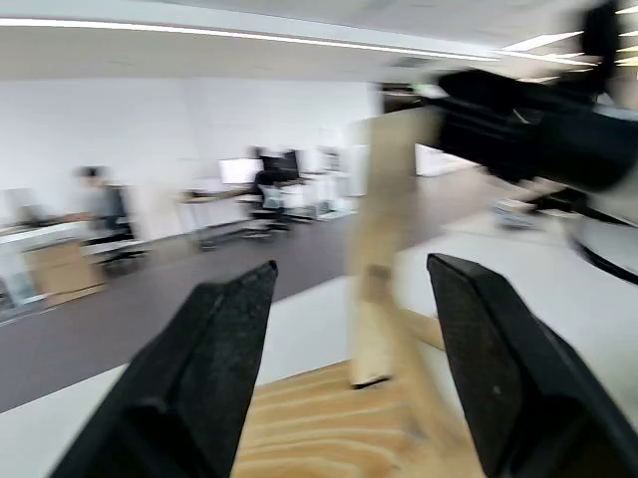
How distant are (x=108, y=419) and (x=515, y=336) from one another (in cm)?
7.2

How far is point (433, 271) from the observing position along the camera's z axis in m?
0.095

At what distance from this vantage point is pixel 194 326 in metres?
0.060

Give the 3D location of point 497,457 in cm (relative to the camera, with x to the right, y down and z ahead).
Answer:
(3.4, 4.2, 6.2)

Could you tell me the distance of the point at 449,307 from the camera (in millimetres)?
84

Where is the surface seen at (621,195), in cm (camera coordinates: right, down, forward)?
(17.1, -3.5, 17.9)

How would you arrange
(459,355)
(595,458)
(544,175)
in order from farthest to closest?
(544,175), (459,355), (595,458)

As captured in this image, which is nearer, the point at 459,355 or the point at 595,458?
the point at 595,458

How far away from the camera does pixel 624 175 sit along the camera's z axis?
0.172 m

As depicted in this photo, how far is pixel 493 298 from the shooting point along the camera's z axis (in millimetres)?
65

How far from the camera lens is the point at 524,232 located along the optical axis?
2.634ft

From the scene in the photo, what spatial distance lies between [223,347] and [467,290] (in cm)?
5.7

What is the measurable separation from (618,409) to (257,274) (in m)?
0.079

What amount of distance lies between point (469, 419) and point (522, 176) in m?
0.180

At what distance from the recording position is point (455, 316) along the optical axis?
0.079 metres

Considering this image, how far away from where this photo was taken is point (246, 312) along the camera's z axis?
0.251 ft

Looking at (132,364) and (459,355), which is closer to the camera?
(132,364)
